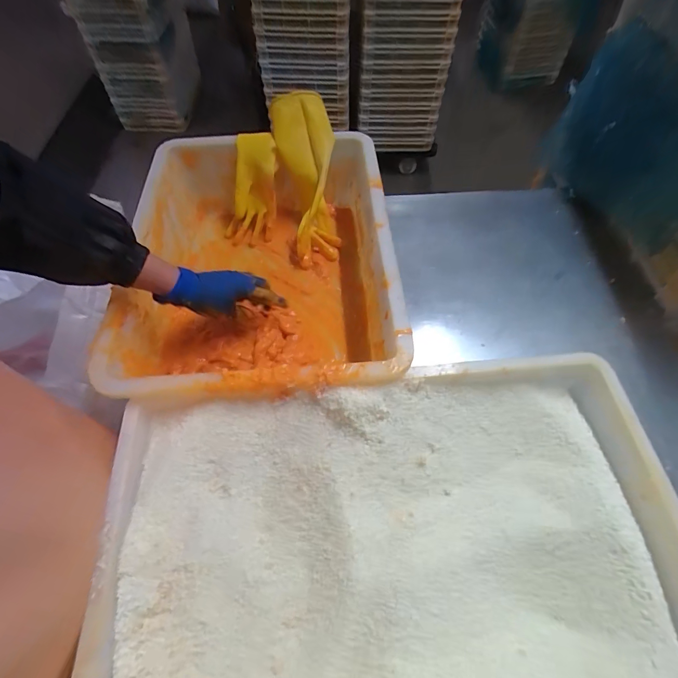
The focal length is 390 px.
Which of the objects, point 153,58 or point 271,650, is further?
point 153,58

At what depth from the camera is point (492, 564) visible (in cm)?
41.9

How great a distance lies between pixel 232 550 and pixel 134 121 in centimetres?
273.1

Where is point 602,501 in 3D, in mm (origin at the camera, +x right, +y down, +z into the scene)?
(289, 178, 427)

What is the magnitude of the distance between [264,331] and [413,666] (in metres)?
0.433

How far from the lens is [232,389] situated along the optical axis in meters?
0.441

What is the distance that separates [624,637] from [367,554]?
0.868 feet

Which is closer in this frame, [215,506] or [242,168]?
[215,506]

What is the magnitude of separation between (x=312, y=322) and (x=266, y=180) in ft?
0.933

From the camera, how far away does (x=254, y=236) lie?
2.494 feet

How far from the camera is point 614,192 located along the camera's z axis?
0.773 m

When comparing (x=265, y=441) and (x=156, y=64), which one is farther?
(x=156, y=64)

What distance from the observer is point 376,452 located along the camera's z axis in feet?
1.505

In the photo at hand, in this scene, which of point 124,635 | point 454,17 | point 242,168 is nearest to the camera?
point 124,635

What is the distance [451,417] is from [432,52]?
5.553 feet

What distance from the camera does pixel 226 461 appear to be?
1.481 feet

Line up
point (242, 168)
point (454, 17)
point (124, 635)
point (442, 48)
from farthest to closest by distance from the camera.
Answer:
point (442, 48), point (454, 17), point (242, 168), point (124, 635)

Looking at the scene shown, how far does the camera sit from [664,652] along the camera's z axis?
1.240 feet

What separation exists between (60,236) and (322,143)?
0.525m

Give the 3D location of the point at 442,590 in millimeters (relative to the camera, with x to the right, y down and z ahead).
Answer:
(107, 260, 404)

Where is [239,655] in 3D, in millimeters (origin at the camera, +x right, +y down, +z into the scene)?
(-101, 322, 396)

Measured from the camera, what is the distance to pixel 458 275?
71.4 cm

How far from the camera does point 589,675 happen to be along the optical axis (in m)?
0.380
